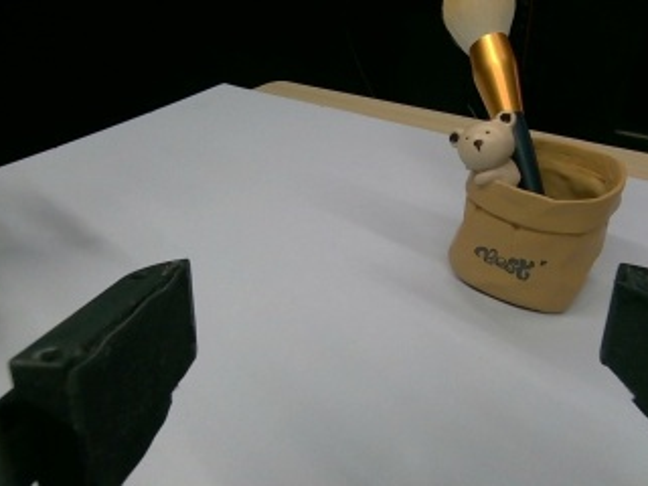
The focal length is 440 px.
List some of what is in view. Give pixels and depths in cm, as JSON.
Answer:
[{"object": "gold-ferruled brush", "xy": [497, 61], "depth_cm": 23.6}]

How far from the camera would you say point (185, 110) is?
0.597m

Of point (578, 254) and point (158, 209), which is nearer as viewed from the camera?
point (578, 254)

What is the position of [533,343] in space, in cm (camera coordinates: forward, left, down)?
(22.7, -11.2, 5.3)

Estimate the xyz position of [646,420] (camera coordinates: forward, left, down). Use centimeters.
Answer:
(18.5, -14.4, 7.9)

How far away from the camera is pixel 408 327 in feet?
0.820

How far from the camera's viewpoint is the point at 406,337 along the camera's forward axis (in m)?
0.244

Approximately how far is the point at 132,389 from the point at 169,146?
477mm

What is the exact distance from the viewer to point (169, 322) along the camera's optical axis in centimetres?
7.8

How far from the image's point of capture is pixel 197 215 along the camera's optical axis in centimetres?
37.9

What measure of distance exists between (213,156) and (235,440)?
0.323 m

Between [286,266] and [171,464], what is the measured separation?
0.462ft

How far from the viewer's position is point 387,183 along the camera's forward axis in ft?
1.244

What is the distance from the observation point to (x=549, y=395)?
0.202m

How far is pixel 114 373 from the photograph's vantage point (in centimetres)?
6.4

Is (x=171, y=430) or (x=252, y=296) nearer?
(x=171, y=430)

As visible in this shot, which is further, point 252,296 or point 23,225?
point 23,225

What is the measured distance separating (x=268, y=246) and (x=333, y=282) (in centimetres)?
6.7
